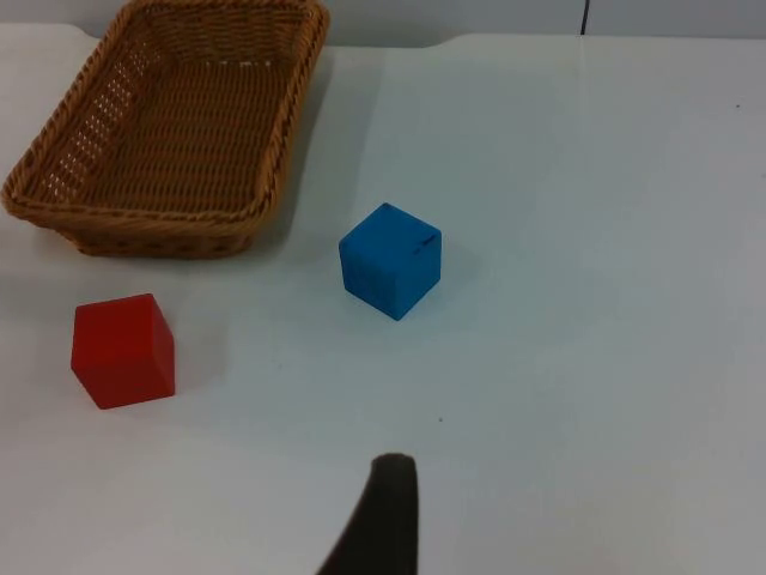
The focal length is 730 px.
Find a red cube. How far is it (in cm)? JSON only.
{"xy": [123, 350], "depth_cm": 43.0}
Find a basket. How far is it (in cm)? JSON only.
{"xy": [169, 120], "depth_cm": 64.2}
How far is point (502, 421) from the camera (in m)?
0.44
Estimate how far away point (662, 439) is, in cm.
42.9
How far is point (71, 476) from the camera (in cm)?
43.7
